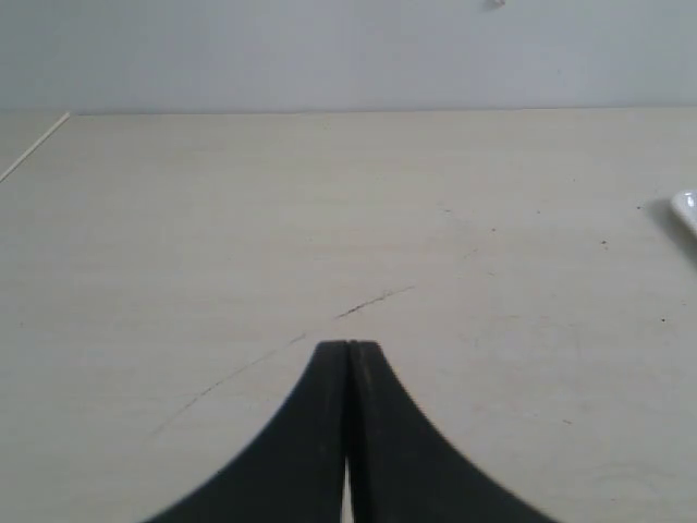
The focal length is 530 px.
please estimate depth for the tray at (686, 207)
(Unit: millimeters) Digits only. 460
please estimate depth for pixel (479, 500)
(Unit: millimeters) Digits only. 63
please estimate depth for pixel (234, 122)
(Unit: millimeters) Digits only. 658
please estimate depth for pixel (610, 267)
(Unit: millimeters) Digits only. 409
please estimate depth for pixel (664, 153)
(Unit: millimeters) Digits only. 557
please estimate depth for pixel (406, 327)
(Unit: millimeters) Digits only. 363
